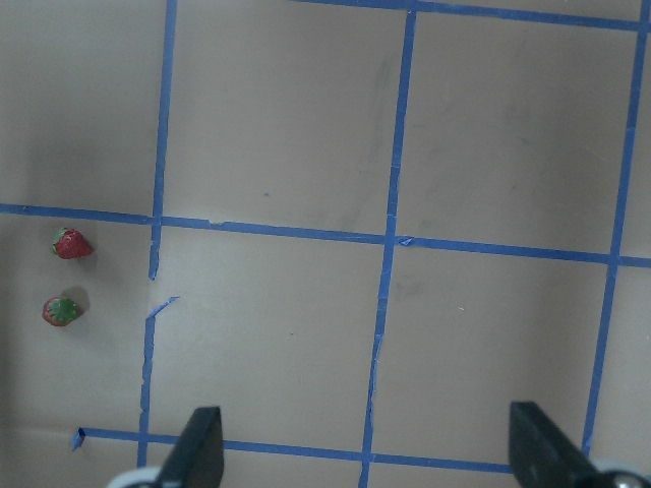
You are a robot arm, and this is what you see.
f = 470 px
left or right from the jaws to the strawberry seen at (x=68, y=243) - left
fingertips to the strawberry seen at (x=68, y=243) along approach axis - 12.1 in
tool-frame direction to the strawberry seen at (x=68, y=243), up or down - up
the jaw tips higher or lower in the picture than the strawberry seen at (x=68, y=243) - lower
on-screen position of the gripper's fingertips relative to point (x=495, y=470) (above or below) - above
